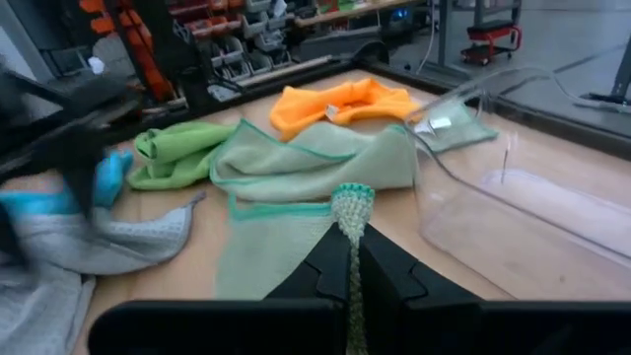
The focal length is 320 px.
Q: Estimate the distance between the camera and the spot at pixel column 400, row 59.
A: approx. 3.42 m
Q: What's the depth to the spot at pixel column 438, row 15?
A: approx. 3.20 m
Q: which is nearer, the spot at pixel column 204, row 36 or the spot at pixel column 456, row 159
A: the spot at pixel column 456, row 159
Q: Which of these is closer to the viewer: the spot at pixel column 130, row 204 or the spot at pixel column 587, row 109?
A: the spot at pixel column 130, row 204
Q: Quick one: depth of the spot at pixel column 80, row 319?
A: approx. 0.26 m
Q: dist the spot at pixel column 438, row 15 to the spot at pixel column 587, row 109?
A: approx. 1.73 m
